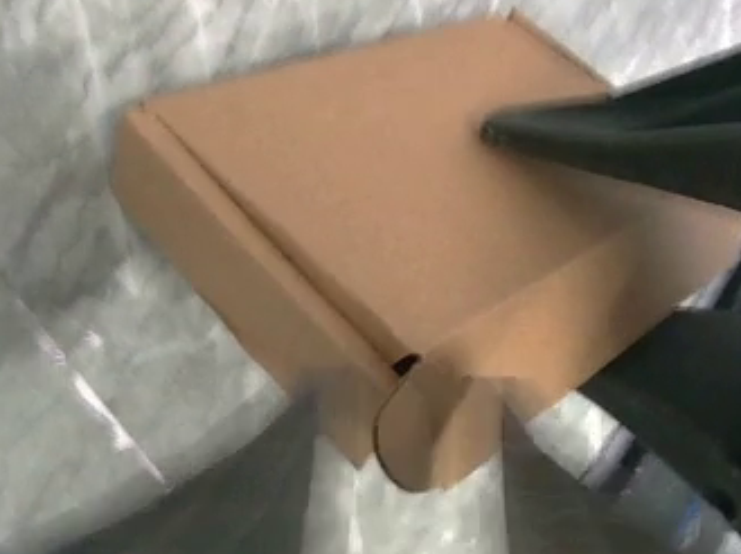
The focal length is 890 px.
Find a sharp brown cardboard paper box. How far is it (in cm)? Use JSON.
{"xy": [332, 201], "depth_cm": 17.4}
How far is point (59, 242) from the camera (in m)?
0.185
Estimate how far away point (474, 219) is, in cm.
18.1
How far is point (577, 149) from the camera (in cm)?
18.6
